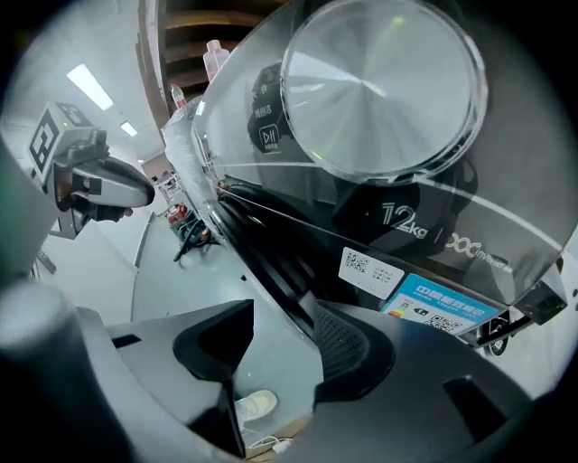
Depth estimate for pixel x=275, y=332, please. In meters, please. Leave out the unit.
0.612
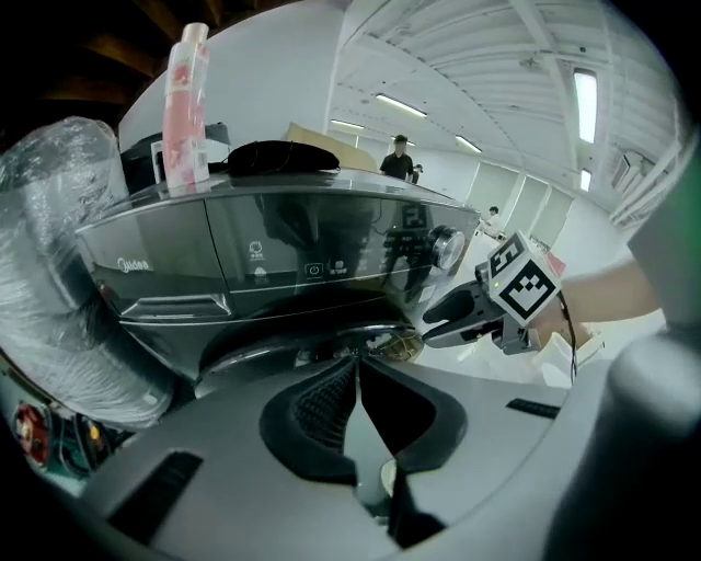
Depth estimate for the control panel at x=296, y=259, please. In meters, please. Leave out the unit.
0.148
